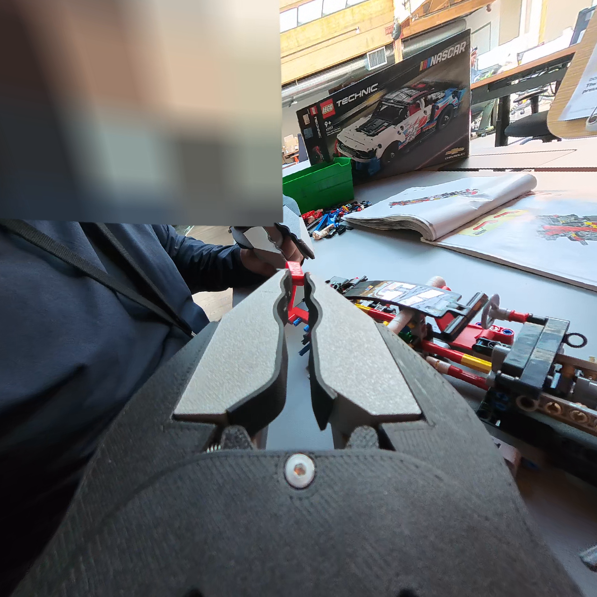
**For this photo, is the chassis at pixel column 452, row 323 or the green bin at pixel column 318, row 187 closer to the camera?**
The chassis is closer to the camera.

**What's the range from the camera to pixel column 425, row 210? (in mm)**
The camera is 378 mm from pixel column 425, row 210.

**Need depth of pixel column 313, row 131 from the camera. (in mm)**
I'd say 792 mm.

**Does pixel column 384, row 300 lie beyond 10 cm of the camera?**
yes

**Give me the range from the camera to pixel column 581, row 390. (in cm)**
Its depth is about 12.0 cm.

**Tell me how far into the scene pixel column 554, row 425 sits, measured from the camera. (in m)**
0.138 m.

